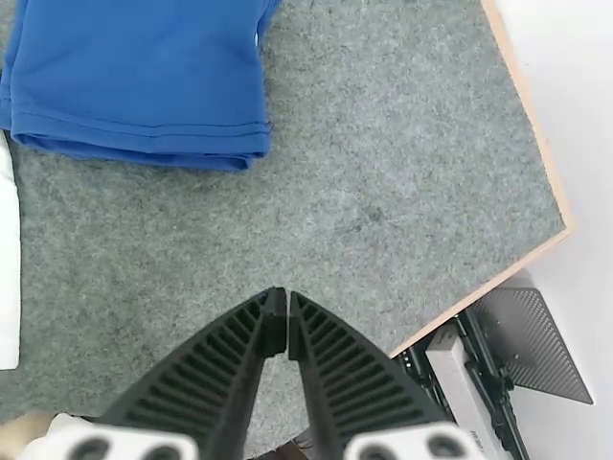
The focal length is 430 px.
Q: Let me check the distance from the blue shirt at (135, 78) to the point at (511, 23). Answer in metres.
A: ~0.369 m.
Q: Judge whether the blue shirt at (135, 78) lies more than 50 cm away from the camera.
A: No.
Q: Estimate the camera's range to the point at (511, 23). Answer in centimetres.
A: ~43.0 cm.
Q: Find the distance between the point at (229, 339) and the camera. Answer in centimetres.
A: ~10.9 cm.
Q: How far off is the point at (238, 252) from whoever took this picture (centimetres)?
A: ~29.5 cm.
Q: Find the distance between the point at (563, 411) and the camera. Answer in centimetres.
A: ~85.6 cm.
